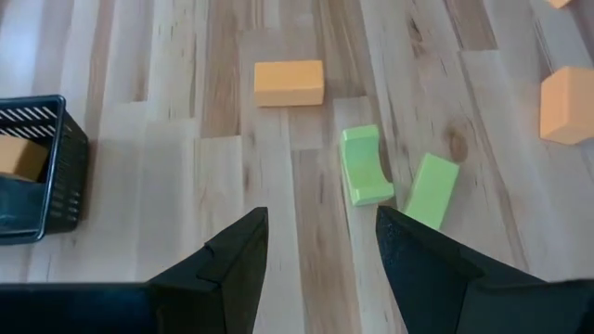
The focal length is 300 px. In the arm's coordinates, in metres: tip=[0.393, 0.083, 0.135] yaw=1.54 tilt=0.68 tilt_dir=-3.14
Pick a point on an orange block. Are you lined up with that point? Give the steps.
Orange block: pixel (289, 83)
Where the gripper would land, going straight down: (317, 249)
Error right in the picture ≈ -0.023 m
Error up in the picture ≈ 0.138 m
Picture right, in the arm's axes = (cos(yaw), sin(yaw)) = (cos(1.54), sin(1.54)) = (0.031, 1.000)
Picture up, in the arm's axes = (-sin(yaw), cos(yaw)) = (-1.000, 0.031)
Move = error right × picture right + error up × picture up = -0.023 × (0.031, 1.000) + 0.138 × (-1.000, 0.031) = (-0.139, -0.019) m
Goal = tip + move = (0.393, 0.083) + (-0.139, -0.019) = (0.254, 0.064) m
Length of the move = √((-0.139)² + (-0.019)²) = 0.140 m
Lined up (within 0.02 m)? 0.140 ≥ 0.02, so no
